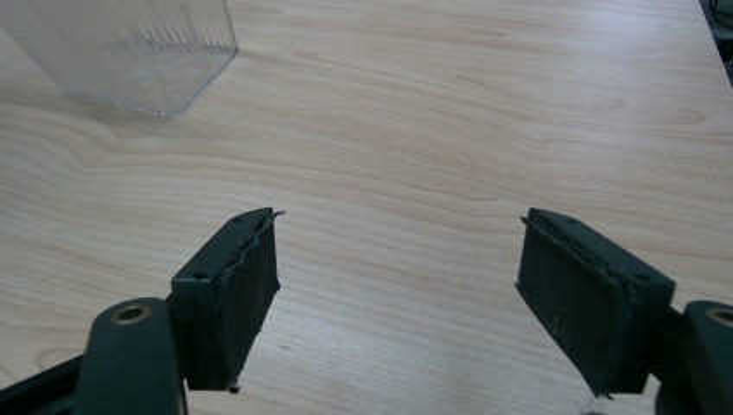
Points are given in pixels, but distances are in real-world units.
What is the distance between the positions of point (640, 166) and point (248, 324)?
20.7cm

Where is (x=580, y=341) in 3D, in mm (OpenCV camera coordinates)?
(44, 28, 78)

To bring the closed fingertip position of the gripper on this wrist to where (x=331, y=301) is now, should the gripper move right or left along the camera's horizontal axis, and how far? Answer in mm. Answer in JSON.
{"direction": "left", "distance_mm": 23}

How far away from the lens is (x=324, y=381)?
0.460 ft

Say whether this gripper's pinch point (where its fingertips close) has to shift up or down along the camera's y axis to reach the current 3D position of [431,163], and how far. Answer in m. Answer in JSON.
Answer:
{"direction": "up", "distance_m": 0.030}

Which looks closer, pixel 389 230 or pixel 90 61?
pixel 389 230

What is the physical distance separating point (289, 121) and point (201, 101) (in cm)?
6.4

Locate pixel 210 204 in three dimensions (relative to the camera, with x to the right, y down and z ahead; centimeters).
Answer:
(-7.9, -0.1, 19.1)

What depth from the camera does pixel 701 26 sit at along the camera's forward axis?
0.864 feet

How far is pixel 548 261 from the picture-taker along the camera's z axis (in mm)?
86

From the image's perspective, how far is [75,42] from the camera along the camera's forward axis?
7.96 inches

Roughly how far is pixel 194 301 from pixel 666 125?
0.830ft

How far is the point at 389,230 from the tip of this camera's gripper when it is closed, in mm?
65

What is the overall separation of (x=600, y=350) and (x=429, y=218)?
112mm

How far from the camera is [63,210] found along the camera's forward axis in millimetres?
193

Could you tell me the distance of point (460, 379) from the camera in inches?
5.44

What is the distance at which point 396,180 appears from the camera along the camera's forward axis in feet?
0.640

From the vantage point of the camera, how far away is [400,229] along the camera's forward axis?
0.178m

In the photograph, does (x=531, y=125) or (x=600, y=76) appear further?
(x=600, y=76)

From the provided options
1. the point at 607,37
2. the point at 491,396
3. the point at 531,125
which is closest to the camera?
the point at 491,396

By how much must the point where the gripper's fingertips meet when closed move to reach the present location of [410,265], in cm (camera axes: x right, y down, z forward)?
(1.1, 1.9, 5.4)

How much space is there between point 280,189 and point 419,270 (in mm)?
83

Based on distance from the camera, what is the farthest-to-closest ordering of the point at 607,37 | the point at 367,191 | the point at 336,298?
the point at 607,37
the point at 367,191
the point at 336,298

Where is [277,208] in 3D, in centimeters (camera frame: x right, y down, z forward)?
(-4.4, 0.1, 18.8)

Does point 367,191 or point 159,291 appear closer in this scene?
point 159,291

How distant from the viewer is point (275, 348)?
0.485ft

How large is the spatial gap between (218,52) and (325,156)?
115 millimetres
